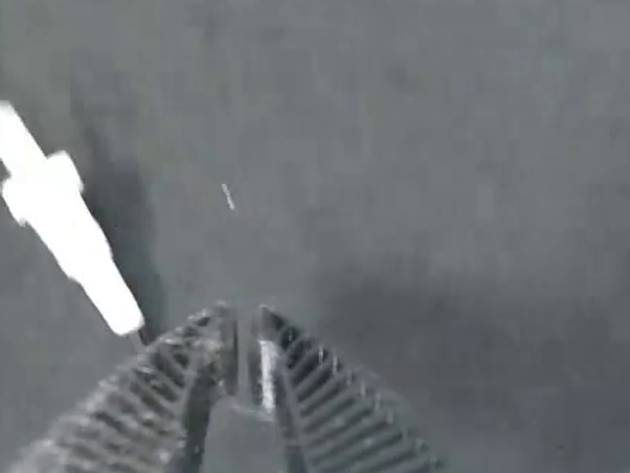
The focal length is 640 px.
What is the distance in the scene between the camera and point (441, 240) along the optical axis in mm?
158

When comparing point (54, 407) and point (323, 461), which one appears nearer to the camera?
point (323, 461)

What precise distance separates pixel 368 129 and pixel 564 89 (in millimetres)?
48

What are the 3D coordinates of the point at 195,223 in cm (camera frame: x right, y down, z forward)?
(-2.9, -0.3, 15.4)

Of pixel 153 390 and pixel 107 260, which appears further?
pixel 107 260

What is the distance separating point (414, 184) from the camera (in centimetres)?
15.6

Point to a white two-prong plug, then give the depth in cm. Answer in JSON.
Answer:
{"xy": [54, 202], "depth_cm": 14.8}

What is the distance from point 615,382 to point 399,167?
76 mm

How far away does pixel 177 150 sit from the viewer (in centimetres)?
15.3

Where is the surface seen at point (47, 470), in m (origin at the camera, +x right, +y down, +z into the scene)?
(-0.036, 0.031, 0.084)

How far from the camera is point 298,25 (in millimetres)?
152

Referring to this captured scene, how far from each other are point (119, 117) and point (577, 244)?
115 millimetres

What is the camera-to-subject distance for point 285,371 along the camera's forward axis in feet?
0.356

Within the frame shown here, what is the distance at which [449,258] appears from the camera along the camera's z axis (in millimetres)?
158

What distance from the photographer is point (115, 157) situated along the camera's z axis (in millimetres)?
152

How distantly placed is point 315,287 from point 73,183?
0.063 m

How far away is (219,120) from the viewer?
0.153 meters
